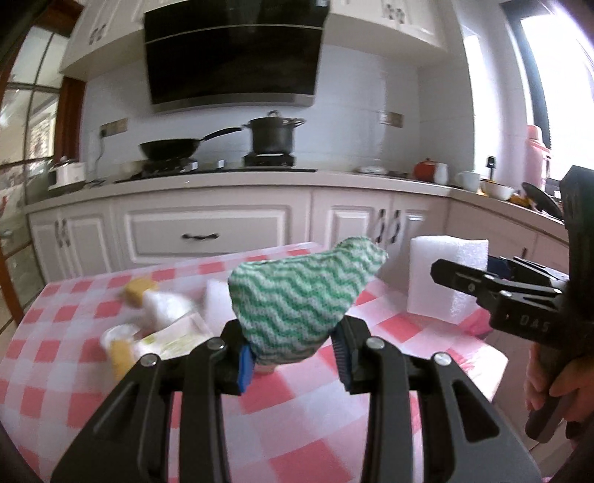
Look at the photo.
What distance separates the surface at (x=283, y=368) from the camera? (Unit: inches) 9.8 inches
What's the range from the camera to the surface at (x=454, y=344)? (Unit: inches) 10.5 inches
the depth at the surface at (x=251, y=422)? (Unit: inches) 6.8 inches
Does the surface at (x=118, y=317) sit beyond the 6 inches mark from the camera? yes
